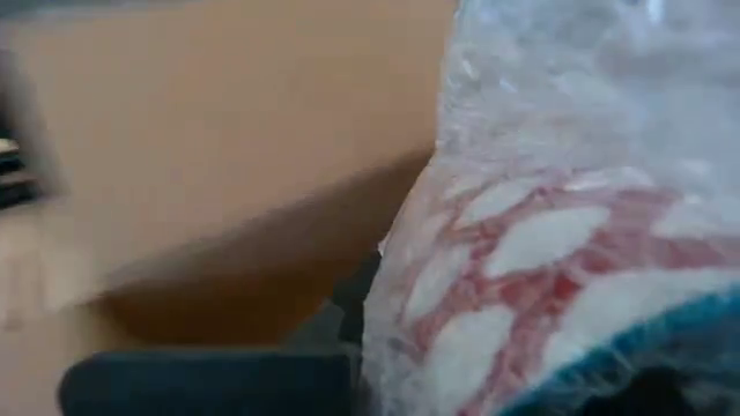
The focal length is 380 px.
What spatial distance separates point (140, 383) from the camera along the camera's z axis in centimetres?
3.4

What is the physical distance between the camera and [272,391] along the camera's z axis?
0.034 meters

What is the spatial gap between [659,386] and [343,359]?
3.0cm

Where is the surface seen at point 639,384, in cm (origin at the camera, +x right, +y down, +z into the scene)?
(2.5, 1.6, 3.5)

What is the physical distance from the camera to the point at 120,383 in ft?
0.111

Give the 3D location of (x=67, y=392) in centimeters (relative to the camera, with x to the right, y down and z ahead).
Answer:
(-2.8, 1.7, 3.4)

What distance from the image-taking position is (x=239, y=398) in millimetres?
35

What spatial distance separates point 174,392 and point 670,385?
46 mm

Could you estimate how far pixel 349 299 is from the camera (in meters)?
0.074

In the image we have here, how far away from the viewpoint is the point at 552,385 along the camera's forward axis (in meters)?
0.041

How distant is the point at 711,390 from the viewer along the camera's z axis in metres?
0.035

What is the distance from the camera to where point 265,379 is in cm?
3.4
